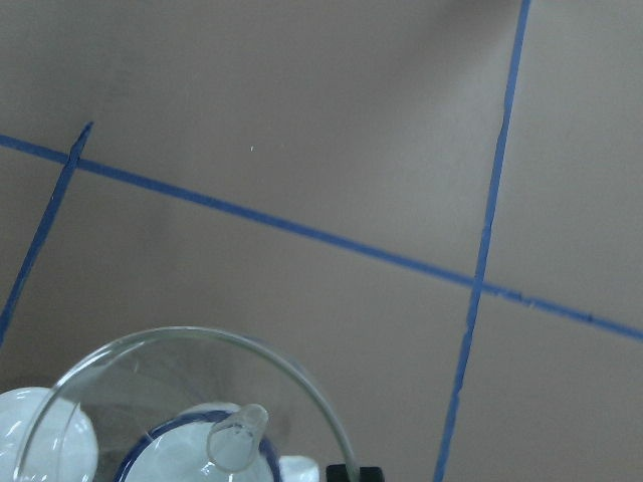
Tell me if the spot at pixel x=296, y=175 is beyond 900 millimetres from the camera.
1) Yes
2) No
2
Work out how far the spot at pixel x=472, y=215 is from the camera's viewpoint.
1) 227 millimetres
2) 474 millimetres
2
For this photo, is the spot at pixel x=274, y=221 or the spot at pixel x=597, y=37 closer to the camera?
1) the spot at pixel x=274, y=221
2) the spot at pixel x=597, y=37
1
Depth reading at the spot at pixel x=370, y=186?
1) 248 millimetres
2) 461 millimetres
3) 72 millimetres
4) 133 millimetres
2
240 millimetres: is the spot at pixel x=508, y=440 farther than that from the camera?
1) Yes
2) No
1
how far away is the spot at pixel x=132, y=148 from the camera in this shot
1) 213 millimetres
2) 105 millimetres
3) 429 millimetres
3
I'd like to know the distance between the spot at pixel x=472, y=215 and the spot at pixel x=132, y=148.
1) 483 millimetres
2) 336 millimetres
2
